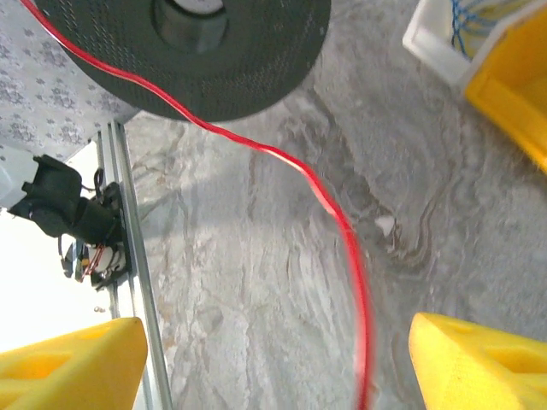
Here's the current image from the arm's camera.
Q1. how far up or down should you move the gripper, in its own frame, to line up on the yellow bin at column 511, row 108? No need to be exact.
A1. up by 24 mm

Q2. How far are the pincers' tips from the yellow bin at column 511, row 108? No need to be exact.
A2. approx. 315 mm

